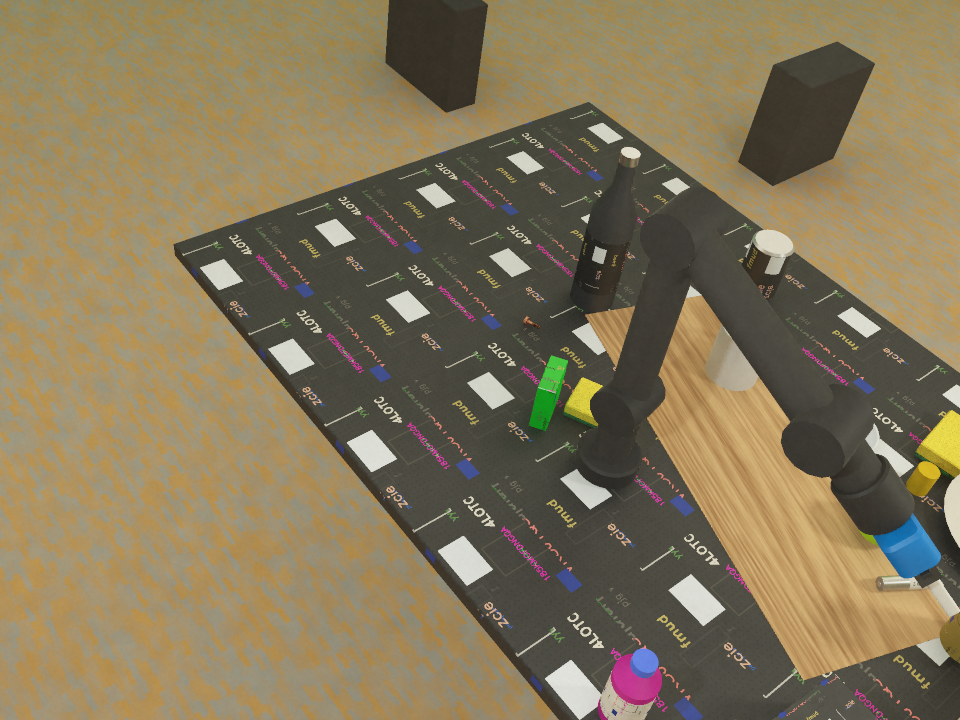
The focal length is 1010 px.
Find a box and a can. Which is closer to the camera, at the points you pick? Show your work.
Box: at (548, 393), depth ≈ 148.1 cm
Can: at (768, 260), depth ≈ 174.5 cm
Depths: 148.1 < 174.5
Closer to the camera: box
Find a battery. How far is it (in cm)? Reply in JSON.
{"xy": [897, 583], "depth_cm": 139.6}
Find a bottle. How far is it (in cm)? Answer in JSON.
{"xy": [607, 239], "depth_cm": 162.7}
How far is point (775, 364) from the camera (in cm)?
112.2
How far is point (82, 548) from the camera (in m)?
2.170
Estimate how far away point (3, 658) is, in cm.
198.0
